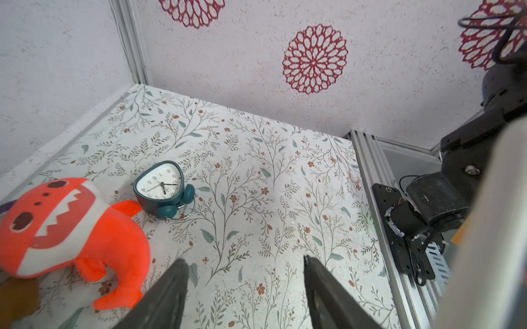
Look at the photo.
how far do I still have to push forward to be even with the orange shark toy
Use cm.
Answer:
approximately 10.6 cm
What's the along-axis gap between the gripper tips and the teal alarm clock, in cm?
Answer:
approximately 20.1 cm
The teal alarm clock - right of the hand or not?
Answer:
no
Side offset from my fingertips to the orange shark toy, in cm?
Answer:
left 23.3 cm
